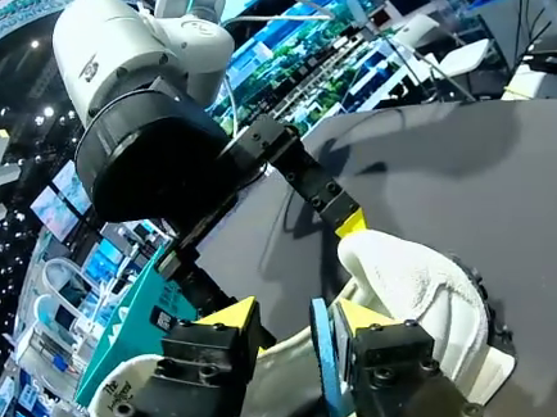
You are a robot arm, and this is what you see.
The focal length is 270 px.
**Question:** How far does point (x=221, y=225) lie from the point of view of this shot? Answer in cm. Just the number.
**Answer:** 97.8

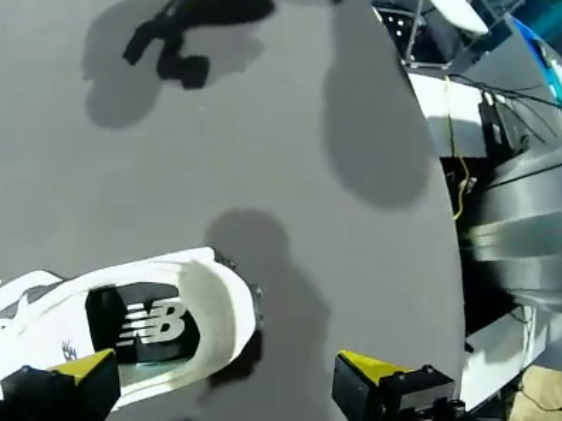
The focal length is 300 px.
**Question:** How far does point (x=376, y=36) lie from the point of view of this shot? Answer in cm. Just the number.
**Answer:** 33.6

